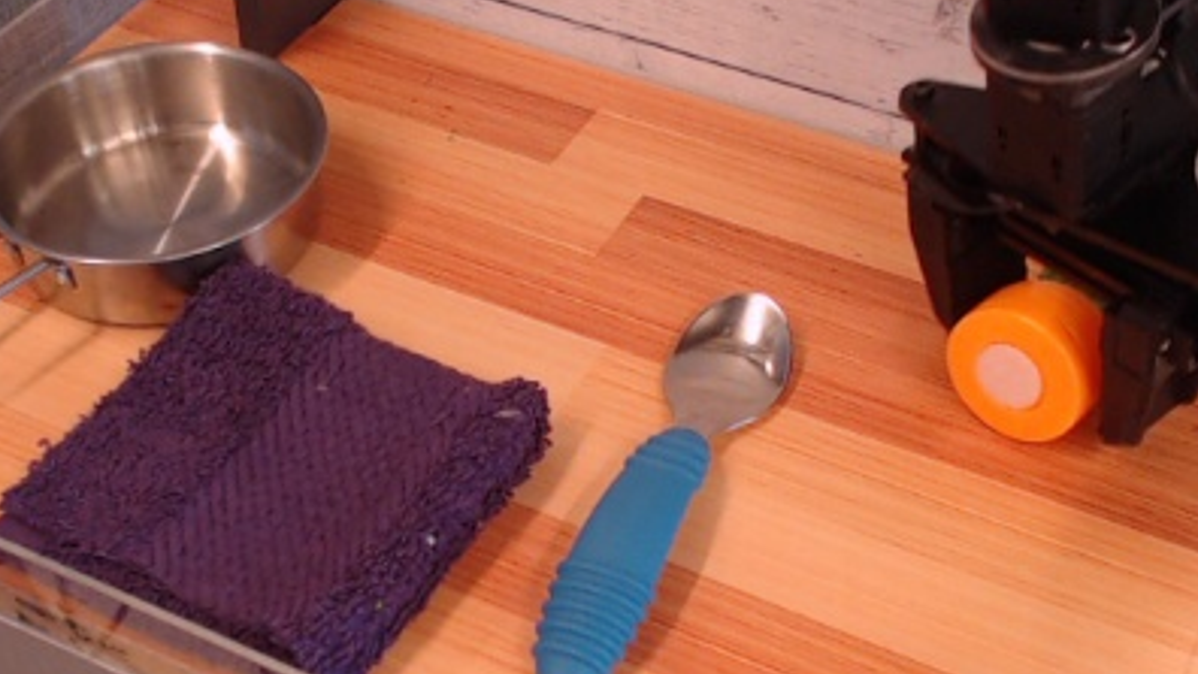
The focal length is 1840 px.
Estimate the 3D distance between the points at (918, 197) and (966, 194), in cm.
1.2
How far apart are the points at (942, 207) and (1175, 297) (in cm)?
6.7
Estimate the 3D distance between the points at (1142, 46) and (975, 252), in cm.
9.9
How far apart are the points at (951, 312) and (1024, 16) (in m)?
0.11
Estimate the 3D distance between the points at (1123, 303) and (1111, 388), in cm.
2.5
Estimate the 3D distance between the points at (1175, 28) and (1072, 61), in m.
0.03
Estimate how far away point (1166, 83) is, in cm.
40.8
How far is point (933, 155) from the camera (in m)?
0.46
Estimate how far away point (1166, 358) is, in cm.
41.9
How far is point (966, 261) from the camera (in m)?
0.47
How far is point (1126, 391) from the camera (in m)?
0.43
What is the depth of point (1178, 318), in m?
0.41
